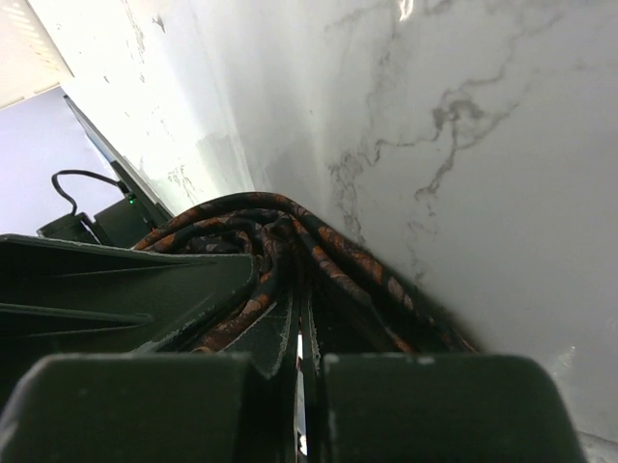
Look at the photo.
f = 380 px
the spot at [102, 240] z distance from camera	48 cm.
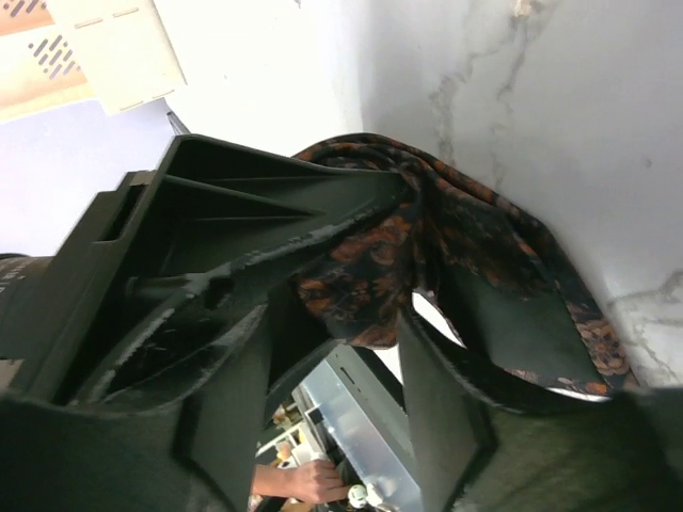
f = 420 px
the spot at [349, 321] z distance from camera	15 cm.
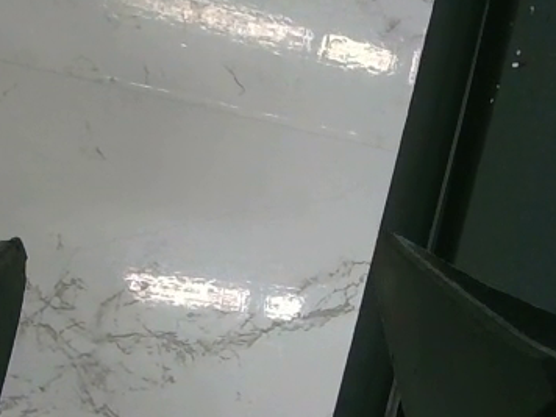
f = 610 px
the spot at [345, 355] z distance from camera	28 cm.
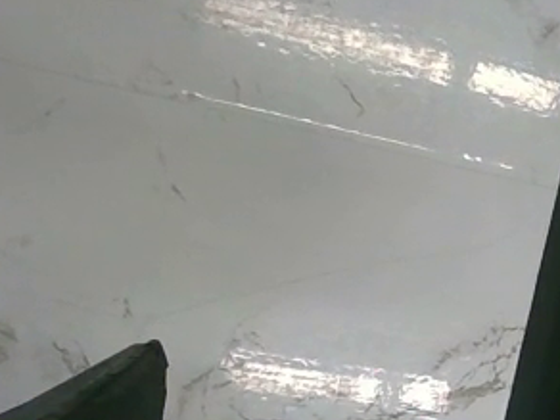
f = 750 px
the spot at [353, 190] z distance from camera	24 cm.
